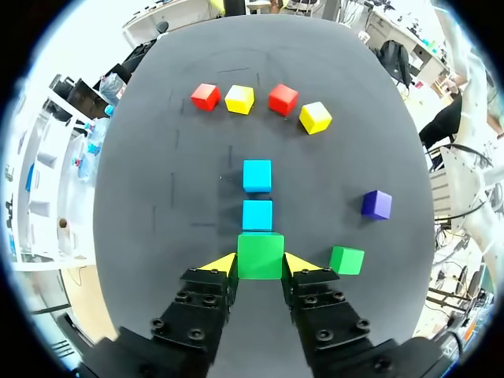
To reach the purple cube at (376, 205), the green cube at (260, 248) would have to move horizontally in the image, toward the right.
toward the green cube at (260, 248), the camera-relative depth direction for the blue cube at (257, 212): closer
Camera depth of the green cube at (260, 248) relative to the purple cube at (376, 205): closer.
Moving the blue cube at (257, 212) over to the purple cube at (376, 205) requires a horizontal shift in the frame to the right.
